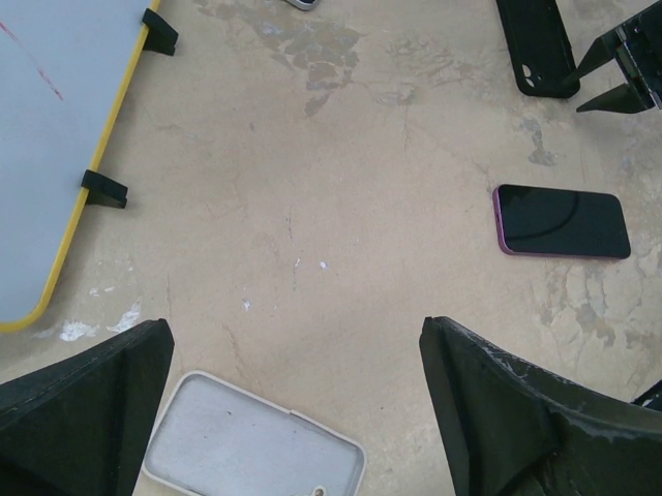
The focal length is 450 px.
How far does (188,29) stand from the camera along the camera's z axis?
15.70 inches

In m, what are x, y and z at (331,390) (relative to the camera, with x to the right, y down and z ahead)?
(0.000, 0.110, 0.344)

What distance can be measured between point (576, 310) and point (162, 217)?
1.259 feet

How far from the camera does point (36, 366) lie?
0.967 feet

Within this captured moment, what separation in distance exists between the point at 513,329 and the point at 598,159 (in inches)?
9.02

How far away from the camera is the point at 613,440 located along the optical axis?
57mm

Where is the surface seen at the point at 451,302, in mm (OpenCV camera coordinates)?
(105, 48, 392)

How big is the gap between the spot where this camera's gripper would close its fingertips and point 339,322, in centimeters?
21.6

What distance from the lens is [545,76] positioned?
49.6 centimetres

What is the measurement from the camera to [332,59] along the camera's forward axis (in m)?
0.43

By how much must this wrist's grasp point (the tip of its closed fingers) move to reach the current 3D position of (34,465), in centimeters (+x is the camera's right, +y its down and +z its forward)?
(-4.3, 1.3, -6.9)

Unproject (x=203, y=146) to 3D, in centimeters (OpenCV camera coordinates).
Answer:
(-10.7, -8.5, 37.1)

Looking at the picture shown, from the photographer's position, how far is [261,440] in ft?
1.04

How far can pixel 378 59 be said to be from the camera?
1.463 ft

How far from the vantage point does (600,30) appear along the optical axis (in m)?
0.55

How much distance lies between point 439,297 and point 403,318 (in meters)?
0.04

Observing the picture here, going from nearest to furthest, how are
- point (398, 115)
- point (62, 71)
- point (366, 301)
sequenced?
point (62, 71) < point (366, 301) < point (398, 115)

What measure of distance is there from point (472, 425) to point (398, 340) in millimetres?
260

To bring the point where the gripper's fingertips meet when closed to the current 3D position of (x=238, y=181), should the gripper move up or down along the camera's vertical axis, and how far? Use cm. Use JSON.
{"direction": "up", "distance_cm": 8.2}

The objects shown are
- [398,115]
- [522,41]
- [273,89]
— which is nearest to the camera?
[273,89]

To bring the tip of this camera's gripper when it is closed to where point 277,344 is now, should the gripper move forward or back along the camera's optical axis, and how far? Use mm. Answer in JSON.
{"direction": "forward", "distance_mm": 195}

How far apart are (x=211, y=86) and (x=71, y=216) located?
0.17 meters

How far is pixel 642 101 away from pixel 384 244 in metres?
0.26

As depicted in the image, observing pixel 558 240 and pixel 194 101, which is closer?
pixel 194 101

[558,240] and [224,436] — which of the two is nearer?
[224,436]

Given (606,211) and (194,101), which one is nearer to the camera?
(194,101)

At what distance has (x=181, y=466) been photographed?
30.0 centimetres
